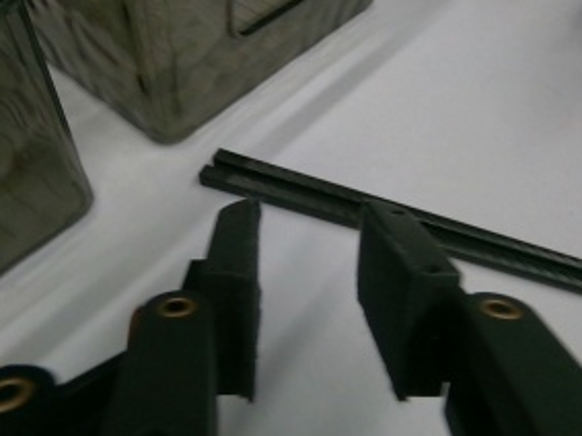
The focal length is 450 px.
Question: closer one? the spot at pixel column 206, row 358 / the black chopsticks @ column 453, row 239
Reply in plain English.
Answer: Looking at the spot at pixel column 206, row 358 and the black chopsticks @ column 453, row 239, the camera sits closer to the spot at pixel column 206, row 358.

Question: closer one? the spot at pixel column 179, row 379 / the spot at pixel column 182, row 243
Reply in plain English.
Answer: Looking at the spot at pixel column 179, row 379 and the spot at pixel column 182, row 243, the camera sits closer to the spot at pixel column 179, row 379.

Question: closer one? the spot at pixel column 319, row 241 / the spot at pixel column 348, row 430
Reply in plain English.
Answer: Looking at the spot at pixel column 319, row 241 and the spot at pixel column 348, row 430, the camera sits closer to the spot at pixel column 348, row 430.

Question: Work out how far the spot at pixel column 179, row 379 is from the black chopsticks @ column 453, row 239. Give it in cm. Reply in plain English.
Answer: The black chopsticks @ column 453, row 239 lies at a distance from the spot at pixel column 179, row 379 of about 13.1 cm.

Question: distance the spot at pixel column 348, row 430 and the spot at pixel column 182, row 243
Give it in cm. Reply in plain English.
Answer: As the crow flies, the spot at pixel column 348, row 430 to the spot at pixel column 182, row 243 is 7.8 cm.

